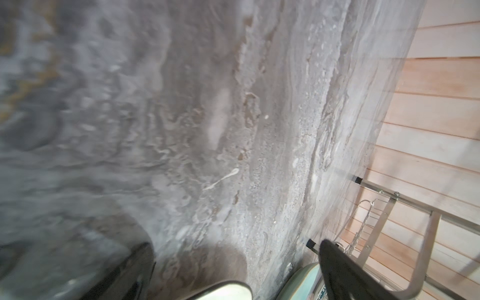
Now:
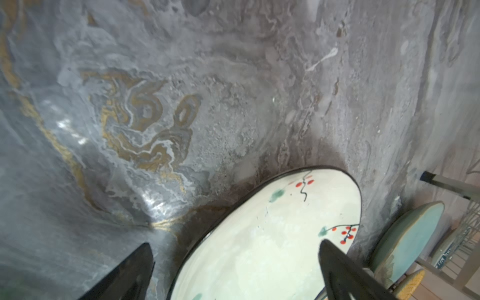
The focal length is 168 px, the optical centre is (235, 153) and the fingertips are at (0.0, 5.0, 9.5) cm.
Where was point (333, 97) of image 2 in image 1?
[233, 206]
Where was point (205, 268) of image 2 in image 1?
out of view
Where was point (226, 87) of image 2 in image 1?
[83, 222]
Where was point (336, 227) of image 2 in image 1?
out of view
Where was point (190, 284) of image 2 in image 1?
out of view
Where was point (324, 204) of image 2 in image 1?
out of view
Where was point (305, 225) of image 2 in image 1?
out of view
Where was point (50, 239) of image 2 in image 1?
out of view
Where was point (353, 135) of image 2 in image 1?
[252, 230]
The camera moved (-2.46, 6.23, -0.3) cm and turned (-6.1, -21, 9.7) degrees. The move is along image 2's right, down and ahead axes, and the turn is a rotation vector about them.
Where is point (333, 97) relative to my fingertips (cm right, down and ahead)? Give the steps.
Same point in image 1: (233, 206)
Lens distortion: small
With the camera's turn undone = (233, 206) rotated by (6.1, 21, -9.7) degrees = (304, 184)
Parallax in y = 184 - 97 = 87 px
Pixels from centre = 184 - 153 = 31 px
Depth = (focal length * move down - pixels from centre * move ahead) / parallax = (168 * 6.23 - 31 * (-0.3)) / 87 = (1046.64 - (-9.3)) / 87 = 1055.94 / 87 = 12.1 cm
Right of the camera: about 7.0 cm
Down from the camera: about -3.8 cm
From the fingertips = (right, down, depth) - fingertips = (7.0, -3.8, 12.1) - (0.0, 5.0, 9.5) = (7.0, -8.8, 2.6) cm
Between the fingers? no
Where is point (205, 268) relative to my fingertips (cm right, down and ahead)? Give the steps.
Same point in image 1: out of view, so can't triangulate
Depth: about 12.0 cm
Right of the camera: about -2.2 cm
Down from the camera: about 7.7 cm
From the fingertips = (right, down, depth) - fingertips = (-2.2, 7.7, 12.0) - (0.0, 5.0, 9.5) = (-2.2, 2.7, 2.5) cm
Between the fingers? no
